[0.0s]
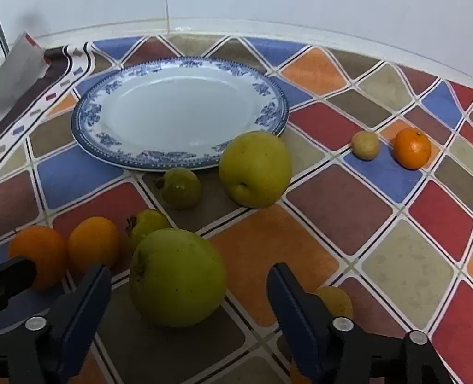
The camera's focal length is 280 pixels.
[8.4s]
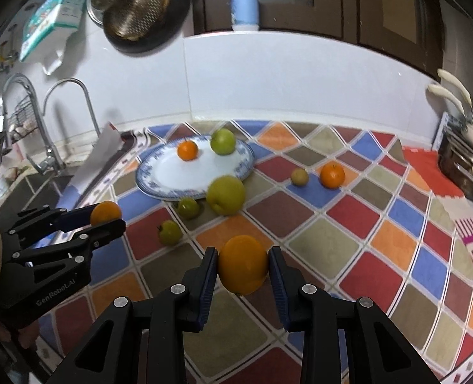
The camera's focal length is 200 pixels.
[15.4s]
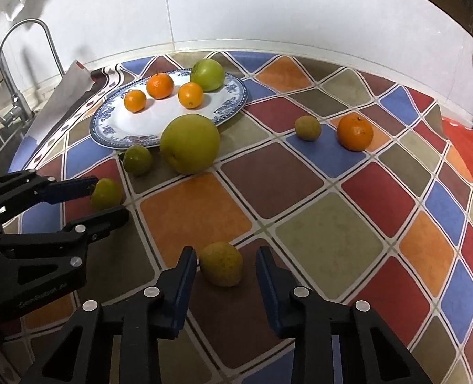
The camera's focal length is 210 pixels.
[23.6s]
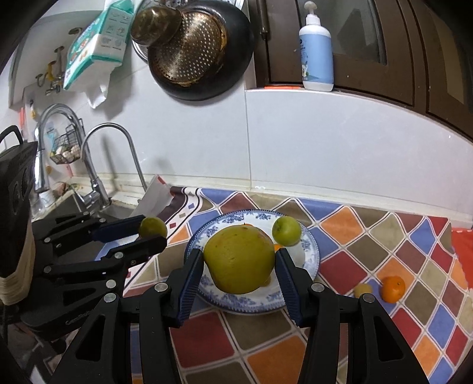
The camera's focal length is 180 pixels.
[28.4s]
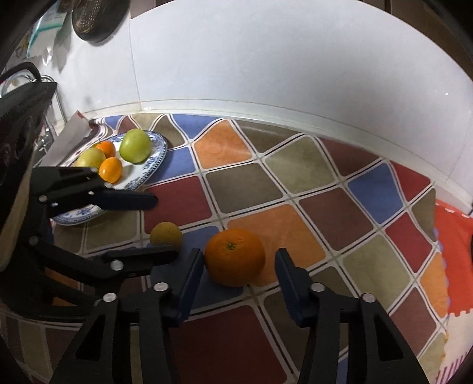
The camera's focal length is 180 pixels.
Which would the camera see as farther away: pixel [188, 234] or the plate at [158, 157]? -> plate at [158, 157]
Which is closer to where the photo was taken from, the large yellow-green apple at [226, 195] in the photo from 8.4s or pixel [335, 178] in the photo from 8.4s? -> large yellow-green apple at [226, 195] in the photo from 8.4s
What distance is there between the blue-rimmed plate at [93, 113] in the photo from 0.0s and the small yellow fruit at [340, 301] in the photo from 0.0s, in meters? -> 0.269
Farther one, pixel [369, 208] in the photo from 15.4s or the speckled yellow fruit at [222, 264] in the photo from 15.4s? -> pixel [369, 208] in the photo from 15.4s
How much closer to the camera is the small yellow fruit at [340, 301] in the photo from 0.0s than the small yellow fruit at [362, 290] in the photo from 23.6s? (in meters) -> 0.053
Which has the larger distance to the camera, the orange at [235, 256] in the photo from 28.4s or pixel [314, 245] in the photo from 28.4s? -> pixel [314, 245] in the photo from 28.4s
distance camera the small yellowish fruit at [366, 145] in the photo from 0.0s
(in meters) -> 0.234
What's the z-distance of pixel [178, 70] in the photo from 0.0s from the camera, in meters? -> 0.328
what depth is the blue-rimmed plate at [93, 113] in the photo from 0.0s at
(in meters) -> 0.253
